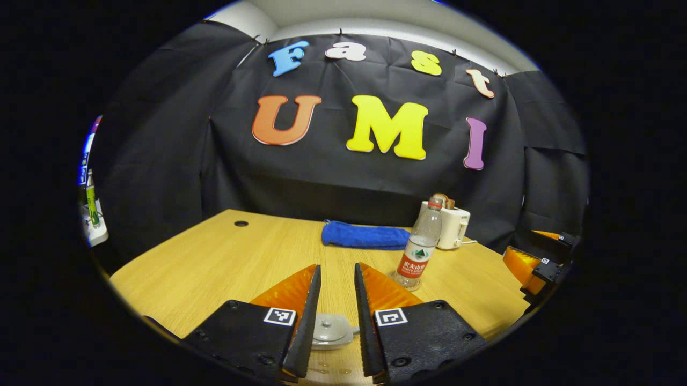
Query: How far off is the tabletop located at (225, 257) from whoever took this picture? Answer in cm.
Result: 30.4 centimetres
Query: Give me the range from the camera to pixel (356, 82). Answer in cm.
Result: 63.3 centimetres
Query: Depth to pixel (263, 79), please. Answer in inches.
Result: 25.2 inches
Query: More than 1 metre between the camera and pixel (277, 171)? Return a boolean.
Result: false
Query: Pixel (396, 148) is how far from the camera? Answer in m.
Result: 0.647 metres
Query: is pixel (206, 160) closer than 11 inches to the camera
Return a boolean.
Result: false
